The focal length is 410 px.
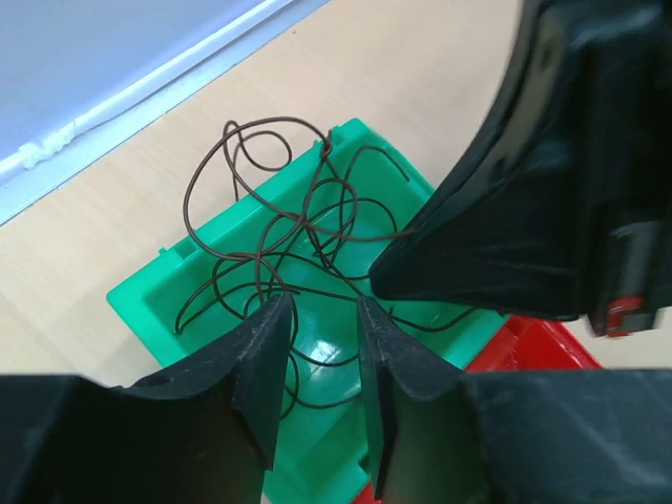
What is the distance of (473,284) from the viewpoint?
15.4cm

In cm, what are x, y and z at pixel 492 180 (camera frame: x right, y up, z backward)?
(4.9, 2.5, -13.0)

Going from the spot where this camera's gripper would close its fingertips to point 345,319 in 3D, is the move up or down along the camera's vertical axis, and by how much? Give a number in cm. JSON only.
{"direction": "down", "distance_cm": 2.1}

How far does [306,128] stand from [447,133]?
109 mm

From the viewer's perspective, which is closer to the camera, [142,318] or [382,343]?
[382,343]

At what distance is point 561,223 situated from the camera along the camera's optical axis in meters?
0.125

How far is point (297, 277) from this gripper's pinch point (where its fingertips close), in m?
0.105

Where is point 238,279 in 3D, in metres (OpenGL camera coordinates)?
(-0.059, -0.013, -0.243)

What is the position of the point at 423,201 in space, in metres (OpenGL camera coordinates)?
(0.049, 0.033, -0.237)

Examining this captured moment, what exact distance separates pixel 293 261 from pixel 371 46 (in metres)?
0.191

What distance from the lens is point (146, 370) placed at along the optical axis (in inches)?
8.64

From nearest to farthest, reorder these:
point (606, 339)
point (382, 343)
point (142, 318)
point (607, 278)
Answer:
point (382, 343), point (607, 278), point (142, 318), point (606, 339)

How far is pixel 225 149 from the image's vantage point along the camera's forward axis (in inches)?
10.39

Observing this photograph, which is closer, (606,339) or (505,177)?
(505,177)

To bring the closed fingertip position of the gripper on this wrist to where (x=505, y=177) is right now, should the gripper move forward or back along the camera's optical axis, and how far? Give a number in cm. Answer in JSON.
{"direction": "back", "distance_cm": 2.6}

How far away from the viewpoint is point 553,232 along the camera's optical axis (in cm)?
12.8

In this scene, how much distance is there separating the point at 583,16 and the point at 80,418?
4.74 inches

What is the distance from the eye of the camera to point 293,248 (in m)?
0.254

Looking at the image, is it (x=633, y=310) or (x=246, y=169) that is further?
(x=246, y=169)

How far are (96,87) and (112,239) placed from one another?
4.08 inches

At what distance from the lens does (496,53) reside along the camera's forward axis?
0.351 meters

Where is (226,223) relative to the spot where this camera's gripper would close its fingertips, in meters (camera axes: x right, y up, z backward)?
(-0.043, 0.031, -0.030)

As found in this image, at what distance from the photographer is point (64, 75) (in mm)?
237

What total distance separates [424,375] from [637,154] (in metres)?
0.079

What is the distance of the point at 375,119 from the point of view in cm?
30.3

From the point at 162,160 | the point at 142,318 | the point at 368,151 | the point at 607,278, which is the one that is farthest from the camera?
the point at 162,160
